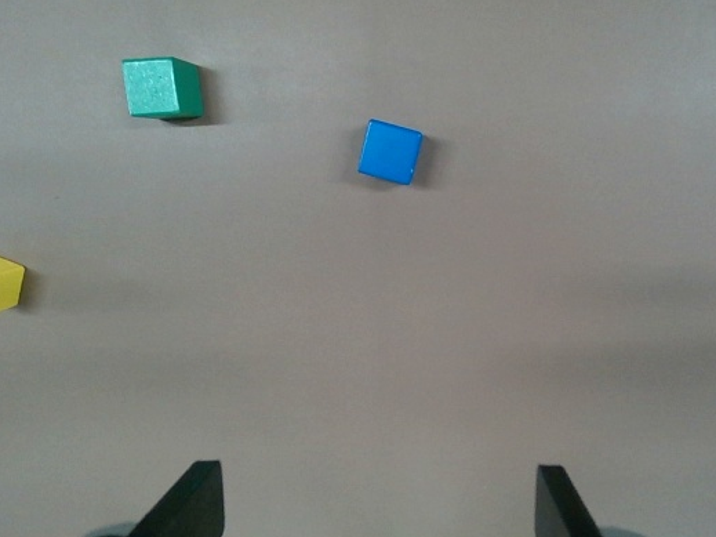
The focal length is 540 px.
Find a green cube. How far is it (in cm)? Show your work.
Position in the image: (163, 89)
Opposite edges: (163, 57), (163, 118)
Apparent size = 118 - 57 = 61 px
Real size ≈ 5.3 cm
Depth = focal length × real size / apparent size = 540 × 5.3 / 61 = 46.9 cm
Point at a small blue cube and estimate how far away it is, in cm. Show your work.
Position in the image: (391, 149)
Opposite edges: (363, 146), (415, 159)
Apparent size = √((415 - 363)² + (159 - 146)²) = 54 px
Real size ≈ 4.9 cm
Depth = focal length × real size / apparent size = 540 × 4.9 / 54 = 49.0 cm
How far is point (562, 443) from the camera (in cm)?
60.3
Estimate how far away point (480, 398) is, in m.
0.595
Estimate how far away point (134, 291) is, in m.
0.587
